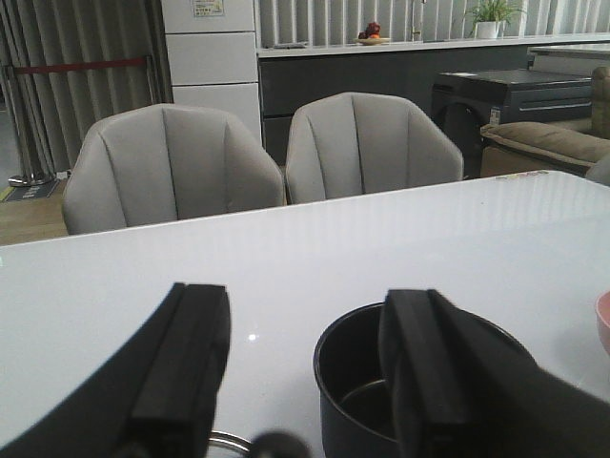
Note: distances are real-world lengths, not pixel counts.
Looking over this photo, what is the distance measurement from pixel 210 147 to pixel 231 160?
0.203 feet

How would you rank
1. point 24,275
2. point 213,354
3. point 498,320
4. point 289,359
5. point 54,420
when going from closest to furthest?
point 54,420
point 213,354
point 289,359
point 498,320
point 24,275

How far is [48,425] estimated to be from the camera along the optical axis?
6.8 cm

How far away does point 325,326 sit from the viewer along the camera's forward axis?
0.557 metres

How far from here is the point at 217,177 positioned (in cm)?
115.1

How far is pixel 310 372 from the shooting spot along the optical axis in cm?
48.2

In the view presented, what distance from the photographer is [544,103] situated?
6.605 feet

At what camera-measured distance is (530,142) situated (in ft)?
5.790

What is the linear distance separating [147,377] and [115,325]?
0.549m

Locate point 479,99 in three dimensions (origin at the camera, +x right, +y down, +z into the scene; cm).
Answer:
(78.3, -48.6, 211.5)

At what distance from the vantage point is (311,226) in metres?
0.838

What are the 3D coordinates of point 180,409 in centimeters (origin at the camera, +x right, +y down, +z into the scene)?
(-2.0, 3.2, 7.5)

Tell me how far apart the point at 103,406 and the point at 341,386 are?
398 mm

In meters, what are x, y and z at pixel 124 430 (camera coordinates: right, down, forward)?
(-0.026, 0.033, 0.069)

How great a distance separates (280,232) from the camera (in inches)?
32.31

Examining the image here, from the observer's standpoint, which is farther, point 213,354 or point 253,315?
point 253,315

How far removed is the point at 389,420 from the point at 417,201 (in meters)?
0.574

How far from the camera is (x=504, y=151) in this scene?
73.35 inches

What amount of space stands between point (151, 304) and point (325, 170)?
707mm

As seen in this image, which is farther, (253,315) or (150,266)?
(150,266)

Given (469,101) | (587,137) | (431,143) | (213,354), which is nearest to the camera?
(213,354)

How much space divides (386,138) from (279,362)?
890mm
